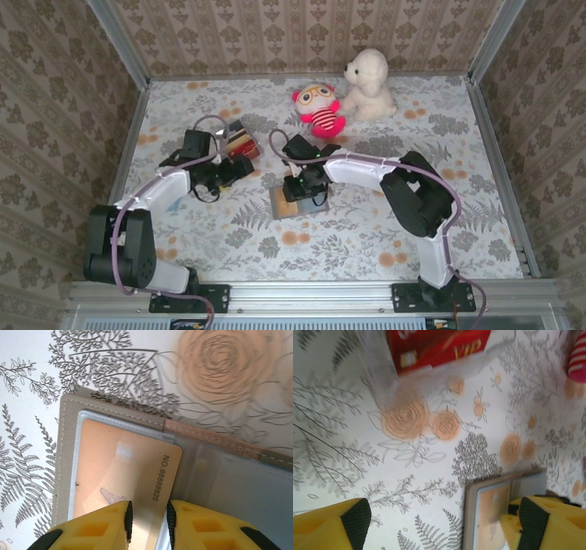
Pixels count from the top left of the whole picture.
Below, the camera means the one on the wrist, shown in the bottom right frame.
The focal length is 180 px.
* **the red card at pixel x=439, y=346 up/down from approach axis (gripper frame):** Up by 3.0 in
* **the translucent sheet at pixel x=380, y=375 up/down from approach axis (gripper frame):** Up by 2.3 in
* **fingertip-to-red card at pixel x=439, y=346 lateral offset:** Left by 0.1 in
